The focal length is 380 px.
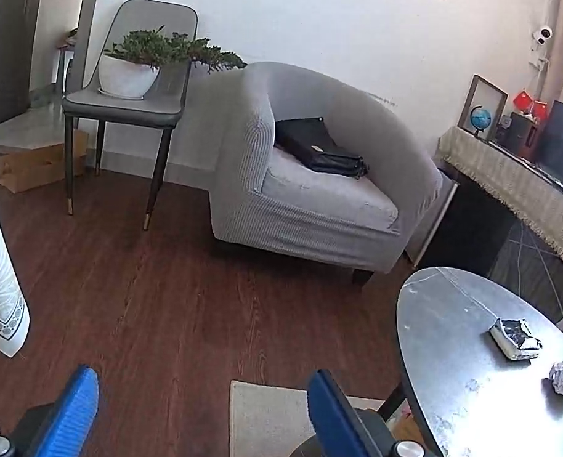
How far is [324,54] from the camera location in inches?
60.72

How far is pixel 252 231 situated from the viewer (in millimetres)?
1189

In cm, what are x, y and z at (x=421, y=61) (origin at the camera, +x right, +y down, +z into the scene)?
(69.1, -79.1, 159.0)

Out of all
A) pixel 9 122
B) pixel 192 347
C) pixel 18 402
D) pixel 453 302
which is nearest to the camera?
pixel 453 302

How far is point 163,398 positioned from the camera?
2.420ft

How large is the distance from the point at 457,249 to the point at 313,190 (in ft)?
3.316

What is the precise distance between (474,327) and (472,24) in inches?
68.70

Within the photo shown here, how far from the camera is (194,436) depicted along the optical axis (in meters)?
0.687

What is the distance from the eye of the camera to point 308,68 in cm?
156.1

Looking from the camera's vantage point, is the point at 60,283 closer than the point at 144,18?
Yes

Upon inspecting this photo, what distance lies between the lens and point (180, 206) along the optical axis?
1552 millimetres

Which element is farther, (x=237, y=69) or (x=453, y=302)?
(x=237, y=69)

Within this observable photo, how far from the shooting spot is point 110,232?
1218 millimetres

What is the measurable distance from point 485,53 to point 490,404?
6.147 feet

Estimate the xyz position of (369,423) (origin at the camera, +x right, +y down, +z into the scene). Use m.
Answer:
(0.026, 0.052, 0.092)

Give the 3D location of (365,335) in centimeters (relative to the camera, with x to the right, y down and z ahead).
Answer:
(28.6, 34.1, 119.3)

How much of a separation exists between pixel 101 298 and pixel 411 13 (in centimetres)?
172.0

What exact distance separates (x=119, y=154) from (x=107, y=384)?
1202 mm

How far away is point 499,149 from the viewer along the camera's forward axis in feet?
4.726

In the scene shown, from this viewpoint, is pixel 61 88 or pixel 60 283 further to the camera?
pixel 61 88

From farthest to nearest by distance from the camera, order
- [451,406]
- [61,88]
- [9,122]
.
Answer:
[61,88] > [9,122] > [451,406]

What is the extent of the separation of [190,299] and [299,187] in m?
0.463

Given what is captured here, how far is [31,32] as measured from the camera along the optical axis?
191.3 cm
